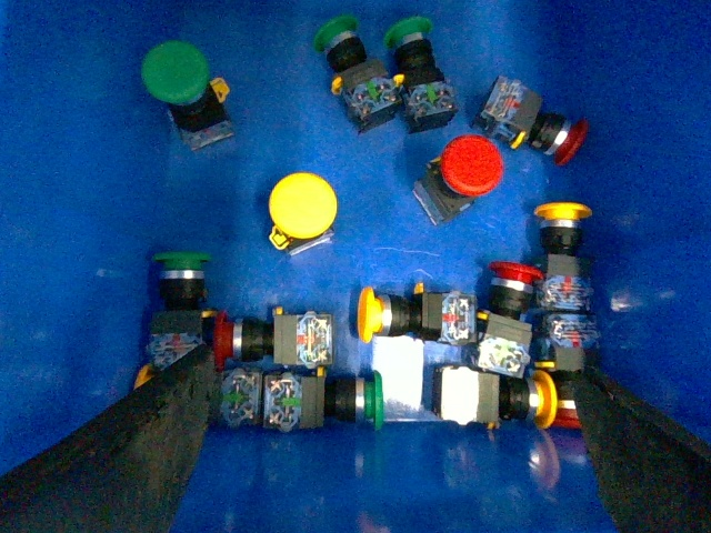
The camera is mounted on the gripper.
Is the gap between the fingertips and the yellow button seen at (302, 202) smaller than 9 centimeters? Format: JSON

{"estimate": false}

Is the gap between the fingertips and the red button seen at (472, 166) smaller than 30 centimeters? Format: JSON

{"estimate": true}

